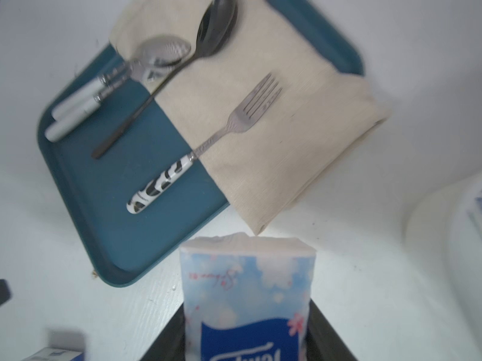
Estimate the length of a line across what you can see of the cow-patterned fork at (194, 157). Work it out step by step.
Real size ≈ 18.0 cm
Edge pixels: (133, 213), (277, 84)
Size in the image = √((277 - 133)² + (213 - 84)²) = 193 px
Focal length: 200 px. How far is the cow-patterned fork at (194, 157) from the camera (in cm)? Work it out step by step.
Depth = focal length × real size / size in the image = 200 × 18.0 / 193 = 18.7 cm
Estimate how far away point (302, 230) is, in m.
0.173
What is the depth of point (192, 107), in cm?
20.1
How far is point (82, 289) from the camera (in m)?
0.216
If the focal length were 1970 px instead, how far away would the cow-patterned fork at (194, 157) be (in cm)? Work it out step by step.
Depth = focal length × real size / size in the image = 1970 × 18.0 / 193 = 183.7 cm
